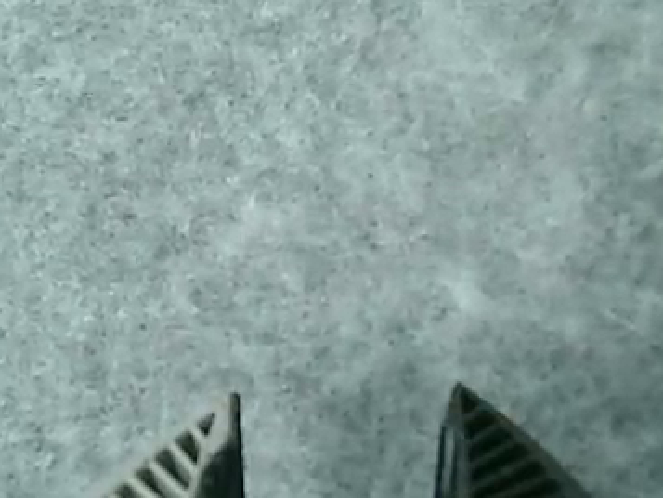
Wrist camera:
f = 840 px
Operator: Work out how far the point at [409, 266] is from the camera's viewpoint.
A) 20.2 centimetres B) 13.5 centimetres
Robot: B) 13.5 centimetres
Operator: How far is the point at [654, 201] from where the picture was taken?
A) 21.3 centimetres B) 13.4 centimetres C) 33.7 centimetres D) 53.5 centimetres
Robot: B) 13.4 centimetres
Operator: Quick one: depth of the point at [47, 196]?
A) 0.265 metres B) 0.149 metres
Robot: B) 0.149 metres
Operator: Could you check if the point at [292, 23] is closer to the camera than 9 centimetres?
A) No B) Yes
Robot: A) No
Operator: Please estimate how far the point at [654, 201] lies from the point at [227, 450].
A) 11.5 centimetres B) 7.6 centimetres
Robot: B) 7.6 centimetres
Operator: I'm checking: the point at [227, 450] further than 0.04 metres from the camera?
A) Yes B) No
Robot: A) Yes
